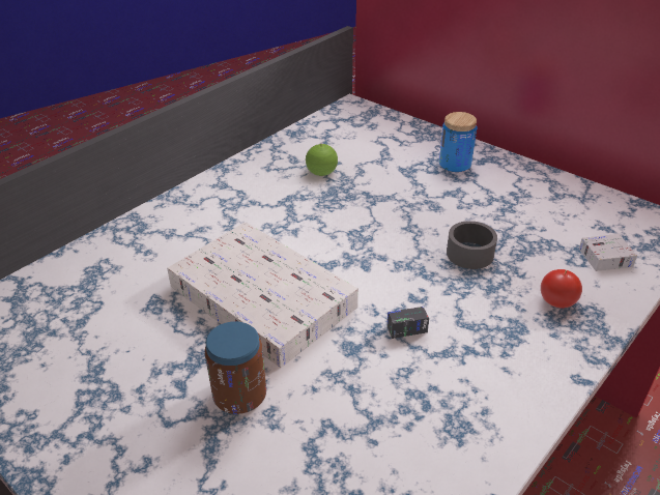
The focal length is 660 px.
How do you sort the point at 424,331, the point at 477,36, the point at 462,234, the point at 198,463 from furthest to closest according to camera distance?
1. the point at 477,36
2. the point at 462,234
3. the point at 424,331
4. the point at 198,463

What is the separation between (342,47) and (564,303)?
96.6 cm

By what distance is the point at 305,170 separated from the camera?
1.58 m

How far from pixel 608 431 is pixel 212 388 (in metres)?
1.26

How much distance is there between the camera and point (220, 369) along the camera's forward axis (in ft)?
3.14

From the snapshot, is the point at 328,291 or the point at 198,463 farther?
the point at 328,291

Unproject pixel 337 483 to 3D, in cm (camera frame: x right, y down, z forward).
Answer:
(1.0, 33.1, 93.2)

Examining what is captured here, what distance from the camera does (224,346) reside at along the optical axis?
3.171 ft

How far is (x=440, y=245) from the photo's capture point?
1351 millimetres

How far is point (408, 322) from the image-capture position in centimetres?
113.3

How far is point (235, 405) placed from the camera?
39.56 inches

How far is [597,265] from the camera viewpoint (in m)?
1.28

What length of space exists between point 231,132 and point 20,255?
1.866 feet

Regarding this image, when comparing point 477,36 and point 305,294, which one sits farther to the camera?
point 477,36

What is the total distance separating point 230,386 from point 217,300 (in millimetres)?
217

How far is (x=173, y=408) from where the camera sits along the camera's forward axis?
103.3cm

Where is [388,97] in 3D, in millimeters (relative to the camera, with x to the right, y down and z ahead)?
(163, -423, 1882)

